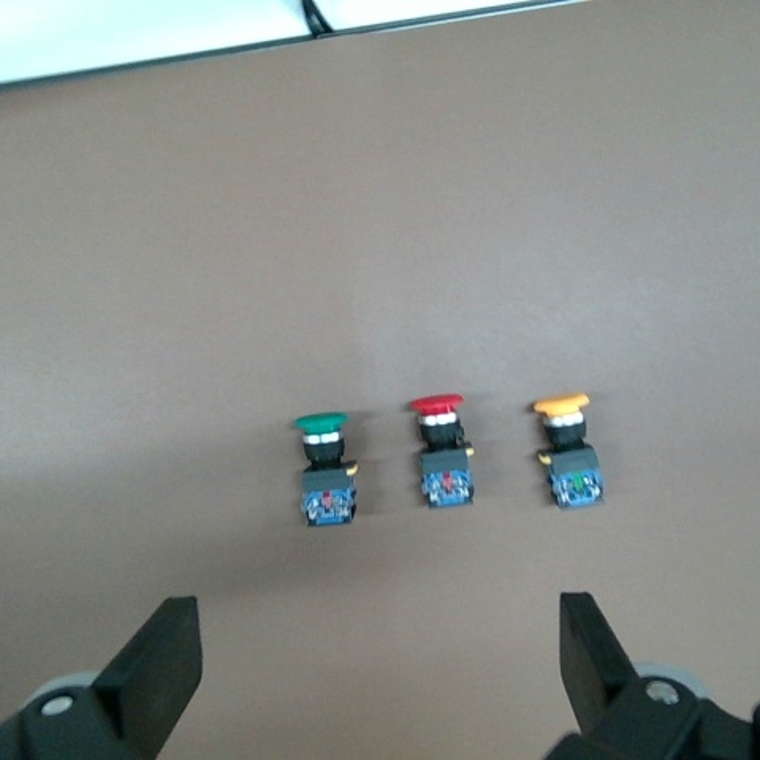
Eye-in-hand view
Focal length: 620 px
* **TCP lateral offset to the green-capped button at <326, 467>:** 5 cm left
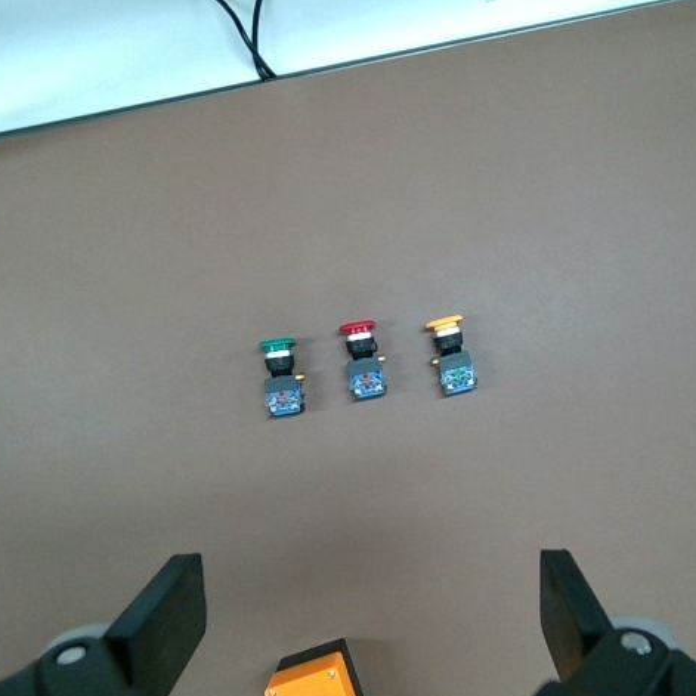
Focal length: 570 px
* **TCP lateral offset to the orange box at <316, 679>:** 7 cm left
